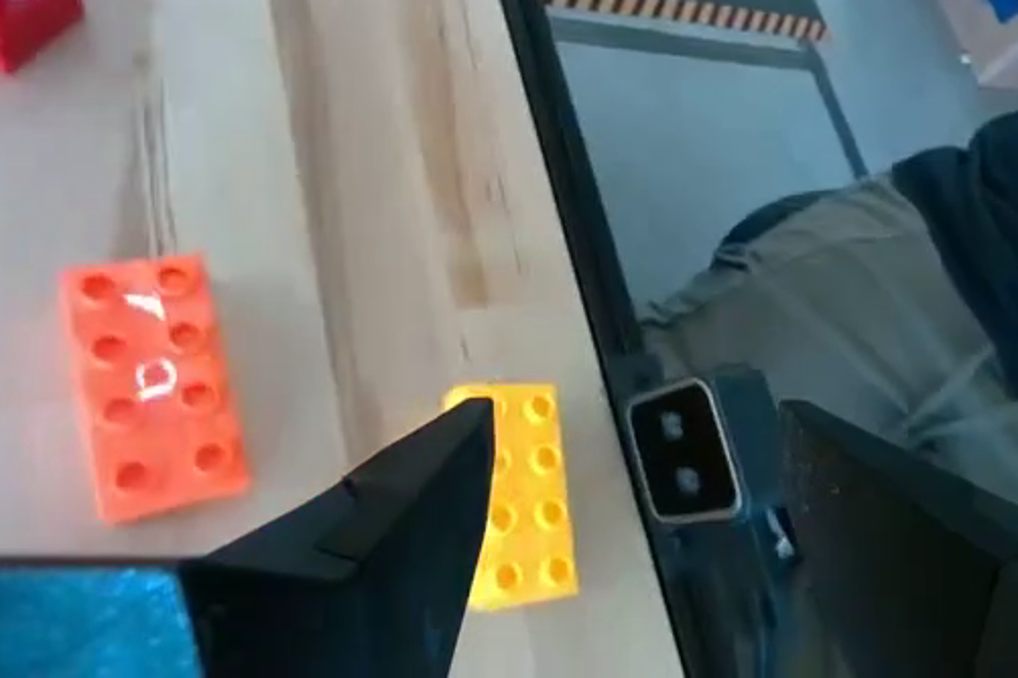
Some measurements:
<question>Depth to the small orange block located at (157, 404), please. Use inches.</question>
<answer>6.3 inches.</answer>
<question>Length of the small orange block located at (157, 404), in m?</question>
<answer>0.063 meters.</answer>
